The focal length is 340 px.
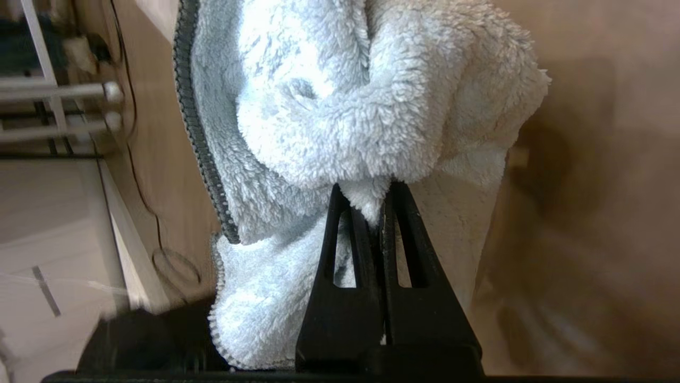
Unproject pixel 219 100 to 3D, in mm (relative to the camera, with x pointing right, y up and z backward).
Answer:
(-40, 30, -110)

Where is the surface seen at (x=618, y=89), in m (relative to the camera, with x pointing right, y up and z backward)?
(0.133, 0.050, -0.161)

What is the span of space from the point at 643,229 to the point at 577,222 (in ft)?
0.094

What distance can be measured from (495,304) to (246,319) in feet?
0.642

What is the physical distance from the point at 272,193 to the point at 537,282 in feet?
0.614

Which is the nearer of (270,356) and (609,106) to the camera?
(270,356)

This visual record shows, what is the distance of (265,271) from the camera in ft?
0.389

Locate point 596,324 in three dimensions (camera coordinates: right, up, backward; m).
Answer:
(0.147, -0.075, -0.193)

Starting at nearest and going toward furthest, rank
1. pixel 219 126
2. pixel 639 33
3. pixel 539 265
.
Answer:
pixel 219 126
pixel 639 33
pixel 539 265

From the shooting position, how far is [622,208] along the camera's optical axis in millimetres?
171

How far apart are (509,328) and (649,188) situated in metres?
0.127

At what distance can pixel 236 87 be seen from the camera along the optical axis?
111mm

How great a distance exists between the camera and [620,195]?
0.170 metres

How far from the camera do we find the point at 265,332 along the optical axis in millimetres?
110

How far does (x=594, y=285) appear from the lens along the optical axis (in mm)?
189

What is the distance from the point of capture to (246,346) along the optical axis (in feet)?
0.358

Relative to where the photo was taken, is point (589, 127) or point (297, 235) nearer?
point (297, 235)

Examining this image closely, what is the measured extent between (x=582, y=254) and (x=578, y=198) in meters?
0.033

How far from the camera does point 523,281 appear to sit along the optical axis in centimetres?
22.2

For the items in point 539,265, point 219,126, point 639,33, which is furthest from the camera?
point 539,265

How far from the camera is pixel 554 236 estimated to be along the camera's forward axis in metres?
0.199

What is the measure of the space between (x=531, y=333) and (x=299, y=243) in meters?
0.193
